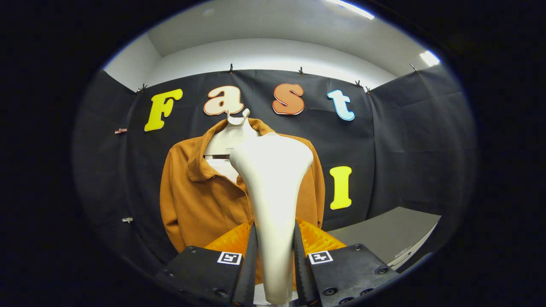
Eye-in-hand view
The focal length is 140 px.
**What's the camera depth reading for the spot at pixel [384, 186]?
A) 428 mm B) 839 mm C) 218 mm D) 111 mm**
B

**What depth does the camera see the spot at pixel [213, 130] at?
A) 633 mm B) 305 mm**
B

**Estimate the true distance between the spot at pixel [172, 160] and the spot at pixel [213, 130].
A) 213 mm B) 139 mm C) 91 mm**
B

